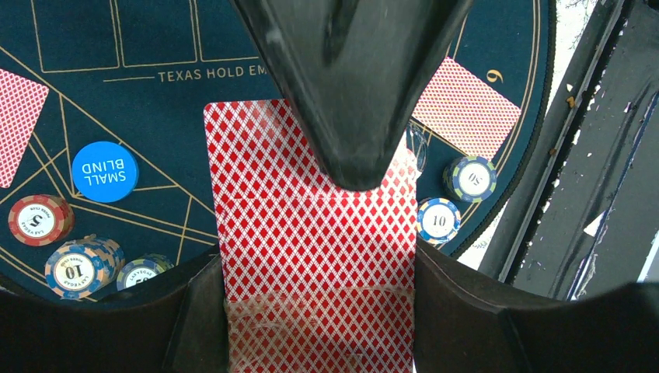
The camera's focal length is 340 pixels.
> For my lab report, what is the width of the blue disc located at <103, 167> (m)? Answer in JSON.
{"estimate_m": 0.052}
